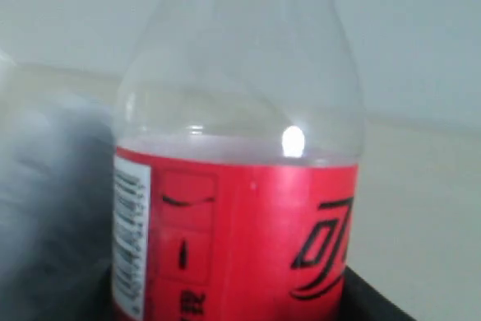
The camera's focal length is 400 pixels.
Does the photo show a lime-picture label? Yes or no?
No

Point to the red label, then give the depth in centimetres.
x=230, y=271, 8.1 centimetres

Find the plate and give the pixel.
I can't spot any plate.

